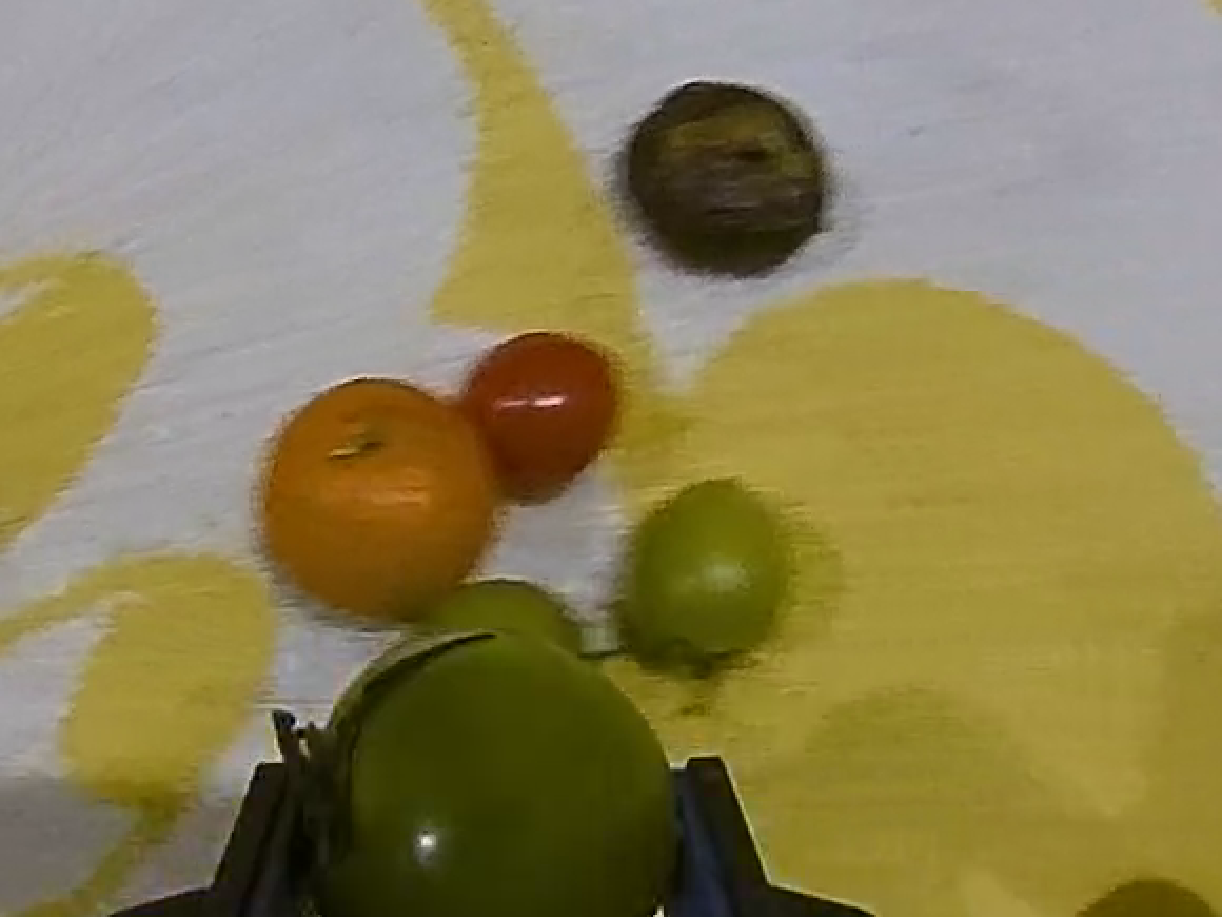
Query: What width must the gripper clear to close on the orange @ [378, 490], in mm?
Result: Approximately 37 millimeters.
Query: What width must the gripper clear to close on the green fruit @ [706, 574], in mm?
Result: Approximately 27 millimeters.
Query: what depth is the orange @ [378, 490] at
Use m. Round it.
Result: 0.20 meters.
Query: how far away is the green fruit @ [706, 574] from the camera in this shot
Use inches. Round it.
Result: That's 8 inches.
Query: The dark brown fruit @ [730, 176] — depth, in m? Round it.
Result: About 0.24 meters.
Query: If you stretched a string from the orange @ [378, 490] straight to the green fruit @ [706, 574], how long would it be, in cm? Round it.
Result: Around 5 centimeters, point to point.
